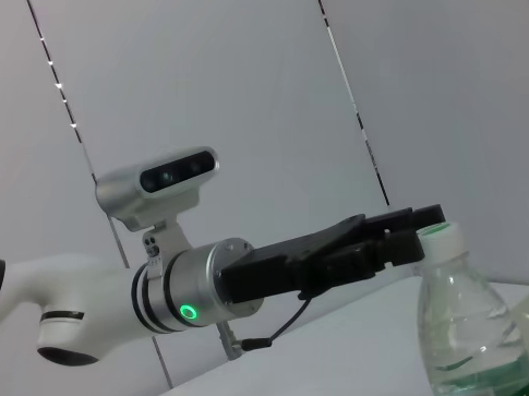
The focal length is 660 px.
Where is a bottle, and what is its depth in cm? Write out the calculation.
Pixel: (476, 358)
Edges: (422, 356), (516, 326)
Apparent size = sqrt((516 - 422)**2 + (356 - 326)**2) = 99 px
True size ~ 5.7 cm
Distance from the camera = focal length * true size / apparent size = 660 * 5.7 / 99 = 38.0 cm
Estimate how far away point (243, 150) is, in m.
0.968
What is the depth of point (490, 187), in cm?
82.8
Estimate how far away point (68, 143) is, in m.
0.874
